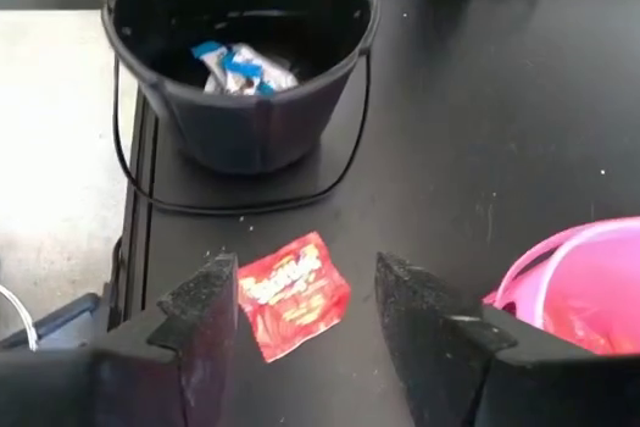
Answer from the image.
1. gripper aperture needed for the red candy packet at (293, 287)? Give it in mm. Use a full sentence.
The real-world width of the red candy packet at (293, 287) is close to 79 mm.
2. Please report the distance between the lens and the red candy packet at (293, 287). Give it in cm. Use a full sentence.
Measured from the camera, the red candy packet at (293, 287) is 31.3 cm away.
